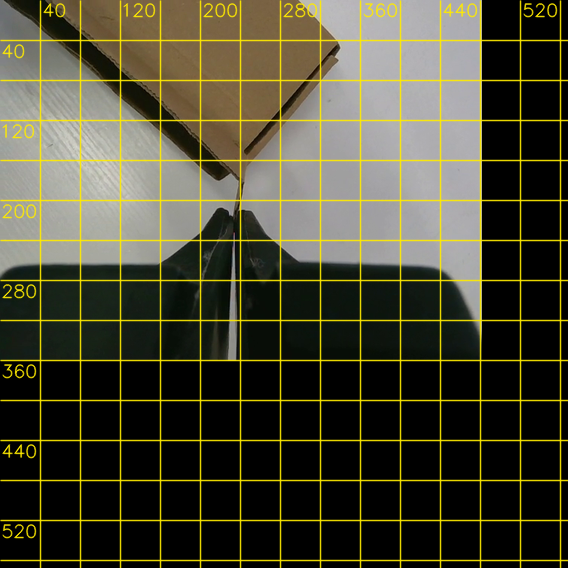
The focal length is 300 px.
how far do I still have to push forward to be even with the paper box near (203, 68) 0.083 metres
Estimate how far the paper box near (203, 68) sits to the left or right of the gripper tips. 0.019 metres to the left
